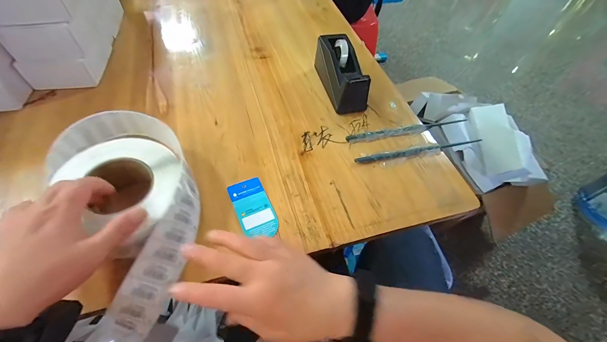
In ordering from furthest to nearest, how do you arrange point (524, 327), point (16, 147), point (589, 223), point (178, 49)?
point (589, 223) → point (178, 49) → point (16, 147) → point (524, 327)

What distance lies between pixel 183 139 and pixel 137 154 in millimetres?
90

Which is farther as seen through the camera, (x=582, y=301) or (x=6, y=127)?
(x=582, y=301)

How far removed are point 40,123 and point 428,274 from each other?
2.463ft

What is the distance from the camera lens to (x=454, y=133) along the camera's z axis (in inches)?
35.82

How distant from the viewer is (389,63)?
6.203 feet

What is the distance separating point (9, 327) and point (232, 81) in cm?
43.8

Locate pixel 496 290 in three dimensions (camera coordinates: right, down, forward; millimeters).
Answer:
(760, 470, 1049)

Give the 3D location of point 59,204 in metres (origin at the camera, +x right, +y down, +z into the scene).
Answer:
(-0.232, 0.032, 0.253)

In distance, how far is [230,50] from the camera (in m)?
0.577

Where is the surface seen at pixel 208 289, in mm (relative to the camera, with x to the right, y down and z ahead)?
(-89, 111, 250)

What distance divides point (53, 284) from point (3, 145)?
31.0 cm

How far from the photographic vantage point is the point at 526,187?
86.3 centimetres

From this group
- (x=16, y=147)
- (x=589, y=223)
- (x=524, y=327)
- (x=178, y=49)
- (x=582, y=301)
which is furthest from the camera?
(x=589, y=223)

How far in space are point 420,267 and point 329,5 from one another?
2.326 feet

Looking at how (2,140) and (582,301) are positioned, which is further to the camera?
(582,301)

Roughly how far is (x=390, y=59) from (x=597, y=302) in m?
1.647

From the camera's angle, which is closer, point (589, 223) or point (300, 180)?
point (300, 180)

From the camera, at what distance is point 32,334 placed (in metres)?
0.222

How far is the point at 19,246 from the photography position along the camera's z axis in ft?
0.732

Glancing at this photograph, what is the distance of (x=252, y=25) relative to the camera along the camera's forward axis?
647 mm

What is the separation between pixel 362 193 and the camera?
38.6cm

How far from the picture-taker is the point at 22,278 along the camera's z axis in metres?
0.212
